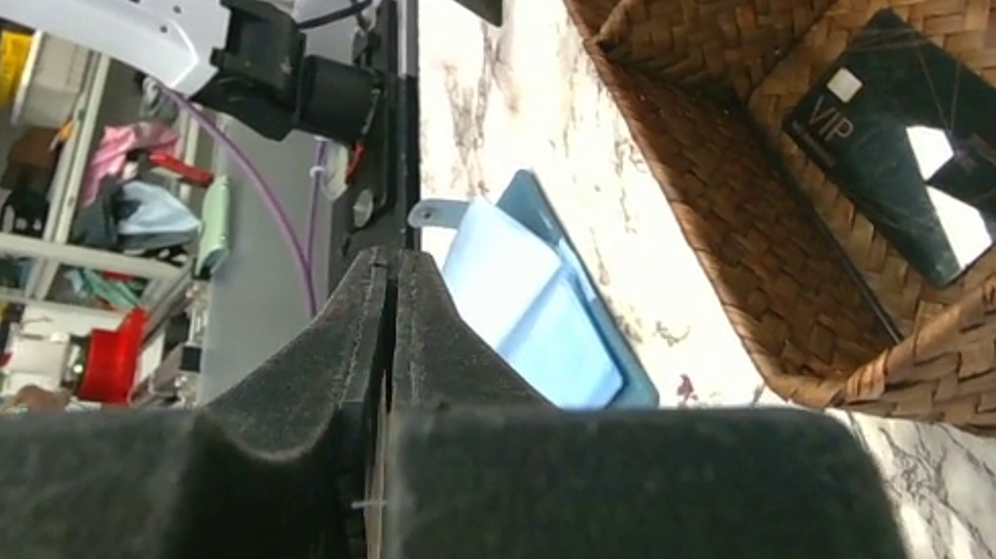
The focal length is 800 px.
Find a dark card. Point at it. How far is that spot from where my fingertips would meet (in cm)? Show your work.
Where the fingertips would meet: at (403, 268), depth ~ 14.9 cm
Dark card: at (943, 162), depth ~ 24.3 cm
Ahead = object depth - fingertip depth = 24.3 - 14.9 = 9.4 cm
Right of the fingertips ~ 16.2 cm
Down from the fingertips ~ -2.0 cm
Straight-line distance = sqrt(ahead**2 + right**2 + down**2) = sqrt(9.4**2 + 16.2**2 + (-2.0)**2) = 18.8 cm
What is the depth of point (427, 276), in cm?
12.7
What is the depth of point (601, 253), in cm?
37.9
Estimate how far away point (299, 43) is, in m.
0.611
